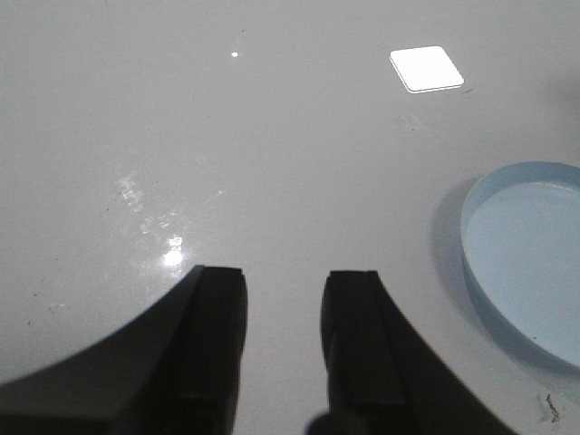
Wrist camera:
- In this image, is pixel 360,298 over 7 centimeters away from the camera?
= yes
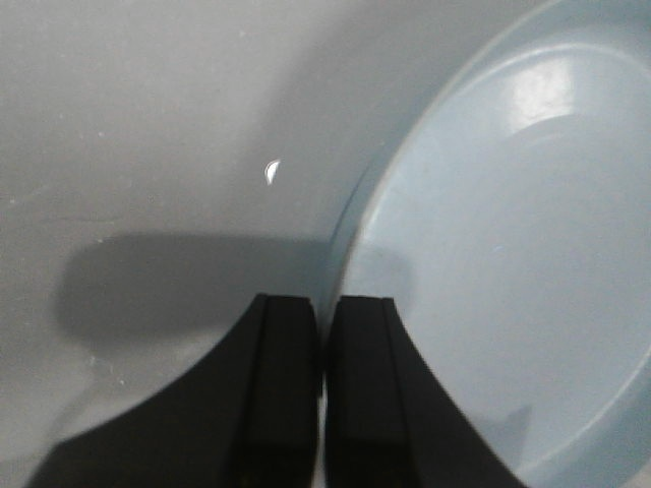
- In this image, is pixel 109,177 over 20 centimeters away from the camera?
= no
